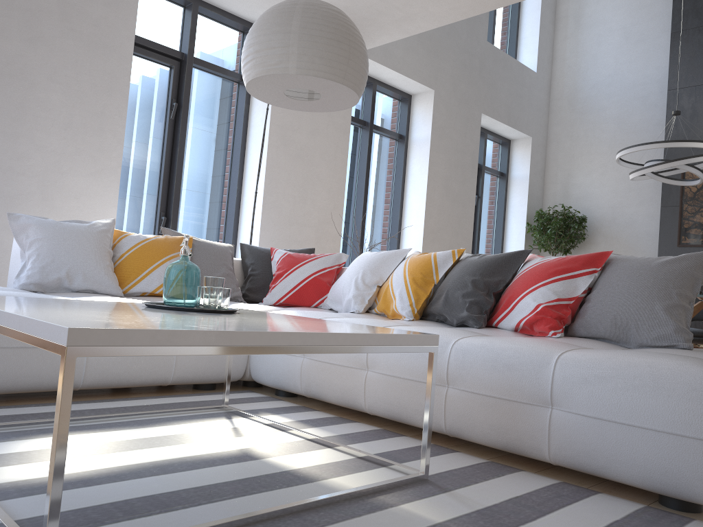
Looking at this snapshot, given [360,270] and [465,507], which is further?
[360,270]

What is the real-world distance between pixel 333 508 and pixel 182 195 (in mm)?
4312

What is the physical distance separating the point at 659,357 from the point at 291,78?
1.81m

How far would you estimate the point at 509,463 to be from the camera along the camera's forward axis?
213 cm

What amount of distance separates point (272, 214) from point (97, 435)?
3.64m

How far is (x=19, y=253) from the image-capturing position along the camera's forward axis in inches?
130

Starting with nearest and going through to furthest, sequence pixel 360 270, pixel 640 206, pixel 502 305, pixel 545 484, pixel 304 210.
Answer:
pixel 545 484 → pixel 502 305 → pixel 360 270 → pixel 304 210 → pixel 640 206

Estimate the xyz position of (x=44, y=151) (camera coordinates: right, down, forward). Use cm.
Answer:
(-208, -76, 413)

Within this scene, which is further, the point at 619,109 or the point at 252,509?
the point at 619,109

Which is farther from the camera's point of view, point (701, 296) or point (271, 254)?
point (701, 296)

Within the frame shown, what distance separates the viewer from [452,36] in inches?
290

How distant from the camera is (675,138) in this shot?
7.49m

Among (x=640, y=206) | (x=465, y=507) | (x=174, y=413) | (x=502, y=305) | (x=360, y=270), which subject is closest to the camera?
(x=465, y=507)

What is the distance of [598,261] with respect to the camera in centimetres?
269

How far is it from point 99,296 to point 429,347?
6.45 feet

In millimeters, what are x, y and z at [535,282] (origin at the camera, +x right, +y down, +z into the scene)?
(832, 85, 2747)

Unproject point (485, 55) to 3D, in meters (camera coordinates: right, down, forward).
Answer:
(1.73, -2.68, 7.86)

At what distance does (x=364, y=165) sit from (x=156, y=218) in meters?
2.56

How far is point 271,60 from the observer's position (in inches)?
103

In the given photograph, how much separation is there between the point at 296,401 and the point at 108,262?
1266mm

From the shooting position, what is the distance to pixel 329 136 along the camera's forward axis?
5969mm

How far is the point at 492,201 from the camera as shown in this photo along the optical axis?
29.2 feet

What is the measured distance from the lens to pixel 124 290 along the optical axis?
3.30 metres
